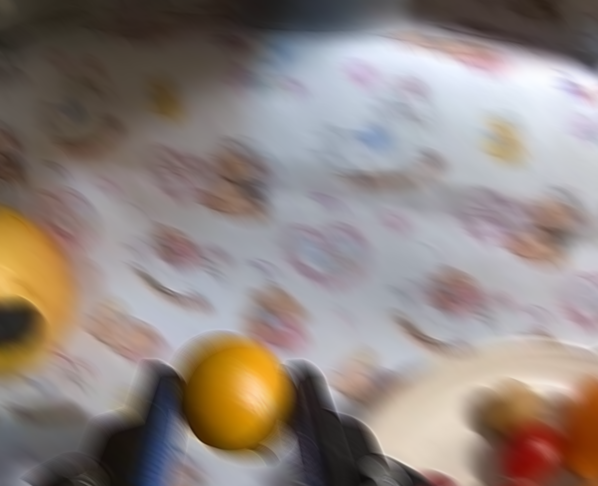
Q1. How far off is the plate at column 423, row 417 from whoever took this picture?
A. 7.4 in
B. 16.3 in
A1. A.

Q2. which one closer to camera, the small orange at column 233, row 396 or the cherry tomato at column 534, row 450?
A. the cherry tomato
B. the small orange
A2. B.

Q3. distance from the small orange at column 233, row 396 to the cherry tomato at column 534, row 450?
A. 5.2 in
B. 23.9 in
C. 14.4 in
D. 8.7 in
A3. A.

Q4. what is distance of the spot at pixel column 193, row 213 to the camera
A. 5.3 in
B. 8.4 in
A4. B.

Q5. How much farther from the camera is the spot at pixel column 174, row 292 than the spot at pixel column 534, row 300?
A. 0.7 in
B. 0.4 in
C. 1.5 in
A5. C.

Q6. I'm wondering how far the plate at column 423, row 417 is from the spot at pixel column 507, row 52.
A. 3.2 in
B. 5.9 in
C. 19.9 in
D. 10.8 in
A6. B.

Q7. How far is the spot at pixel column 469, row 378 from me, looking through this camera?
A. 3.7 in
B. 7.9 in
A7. B.

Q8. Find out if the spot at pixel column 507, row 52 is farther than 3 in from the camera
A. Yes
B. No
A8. A.

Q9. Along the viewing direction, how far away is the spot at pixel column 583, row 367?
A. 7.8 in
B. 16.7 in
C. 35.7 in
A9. A.

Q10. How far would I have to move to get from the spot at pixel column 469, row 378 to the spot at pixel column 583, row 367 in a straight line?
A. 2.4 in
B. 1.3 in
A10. A.

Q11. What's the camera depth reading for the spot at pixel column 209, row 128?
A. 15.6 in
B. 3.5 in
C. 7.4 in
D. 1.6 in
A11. C.

